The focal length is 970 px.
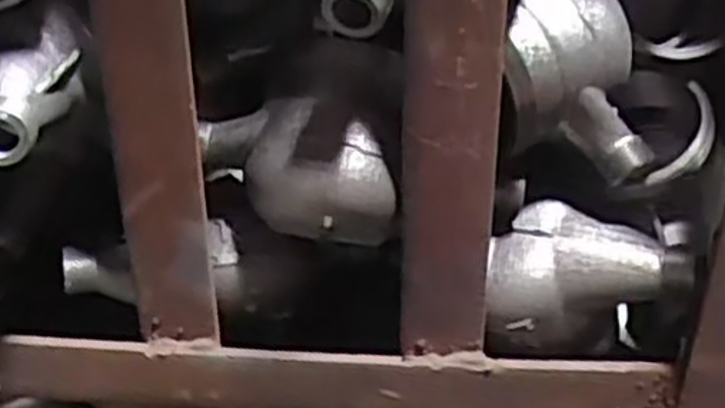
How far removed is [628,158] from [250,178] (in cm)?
17.4

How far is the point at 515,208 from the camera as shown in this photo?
0.469m

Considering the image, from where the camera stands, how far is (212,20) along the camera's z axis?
0.434 metres

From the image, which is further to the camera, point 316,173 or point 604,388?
point 604,388

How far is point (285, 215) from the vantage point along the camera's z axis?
0.436m

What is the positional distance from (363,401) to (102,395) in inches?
5.32

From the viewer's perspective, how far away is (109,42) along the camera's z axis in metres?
0.397

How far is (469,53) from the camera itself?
1.265 feet

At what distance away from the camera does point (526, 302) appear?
1.527ft

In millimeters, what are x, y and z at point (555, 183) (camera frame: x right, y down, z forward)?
(93, -10, 474)

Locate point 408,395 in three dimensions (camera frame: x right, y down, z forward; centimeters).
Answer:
(2.2, 9.5, 48.4)

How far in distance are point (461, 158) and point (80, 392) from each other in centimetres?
23.5

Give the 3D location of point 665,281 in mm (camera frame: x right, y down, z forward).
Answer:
(139, 35, 454)

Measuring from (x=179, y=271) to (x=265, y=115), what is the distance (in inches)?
3.47

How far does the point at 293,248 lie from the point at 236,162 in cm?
5.5

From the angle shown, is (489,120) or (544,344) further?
(544,344)

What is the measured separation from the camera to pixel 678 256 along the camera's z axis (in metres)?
0.452

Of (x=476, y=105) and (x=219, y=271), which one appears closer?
(x=476, y=105)

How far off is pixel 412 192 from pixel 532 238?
0.240 feet

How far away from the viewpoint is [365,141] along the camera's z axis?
1.381 feet

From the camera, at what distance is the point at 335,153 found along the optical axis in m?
0.418
